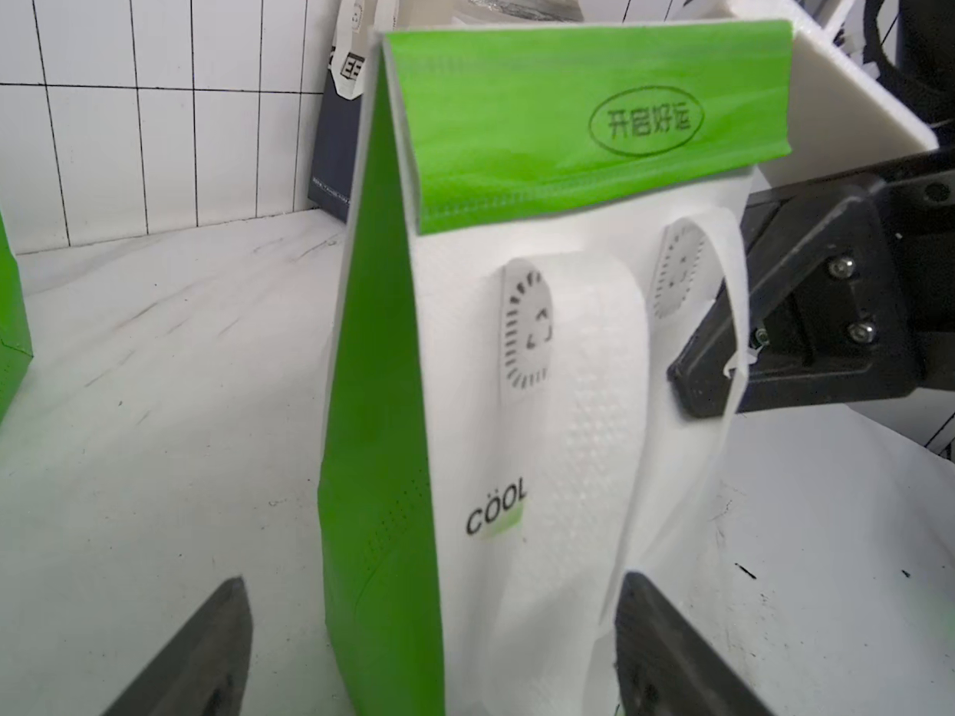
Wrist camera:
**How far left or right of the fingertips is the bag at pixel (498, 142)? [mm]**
15 mm to the right

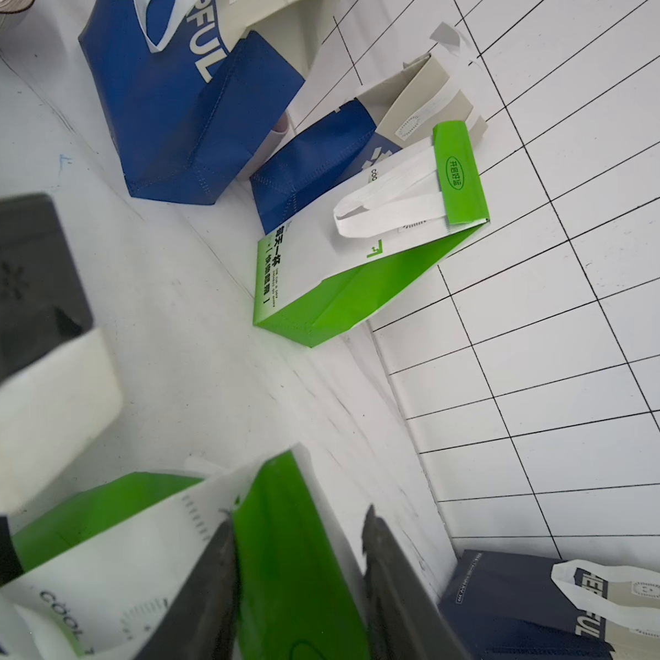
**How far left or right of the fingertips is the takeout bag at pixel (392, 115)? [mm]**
93 mm to the right

